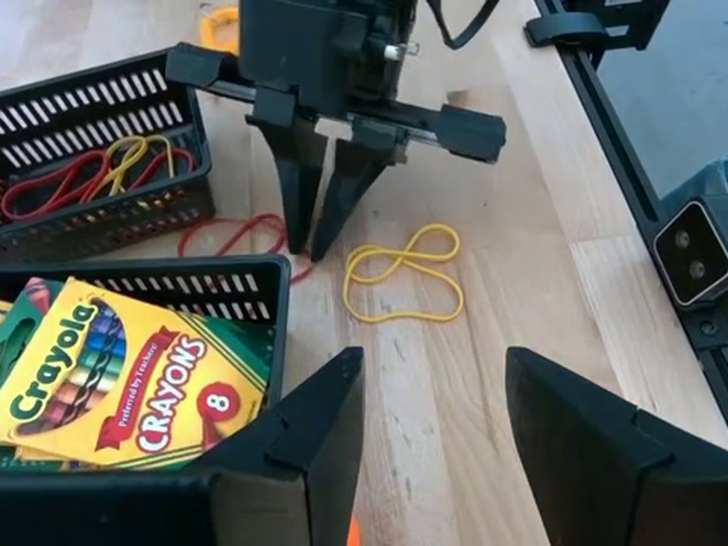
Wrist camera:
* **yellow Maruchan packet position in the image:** No yellow Maruchan packet in this image
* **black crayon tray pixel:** <126, 288>
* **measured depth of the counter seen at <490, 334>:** 257 mm
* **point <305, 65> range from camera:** 235 mm
